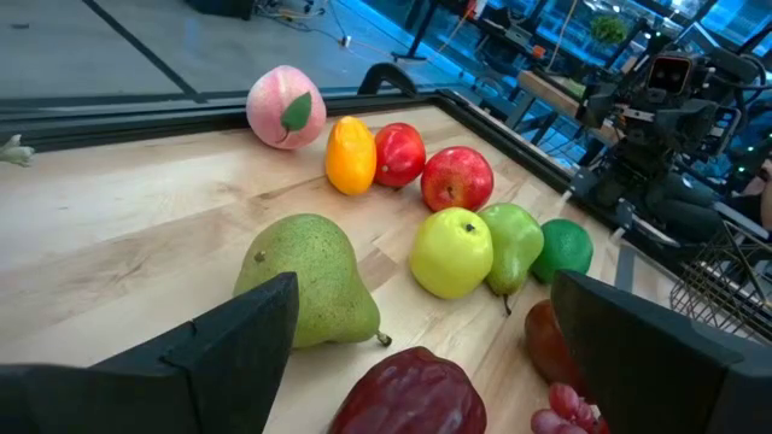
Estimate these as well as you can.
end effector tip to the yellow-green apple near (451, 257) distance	21 cm.
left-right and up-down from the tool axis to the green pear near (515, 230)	Right: 11 cm, down: 8 cm.
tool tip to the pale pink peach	33 cm.
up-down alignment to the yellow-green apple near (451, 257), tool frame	Down: 8 cm.
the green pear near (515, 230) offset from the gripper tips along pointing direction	25 cm.
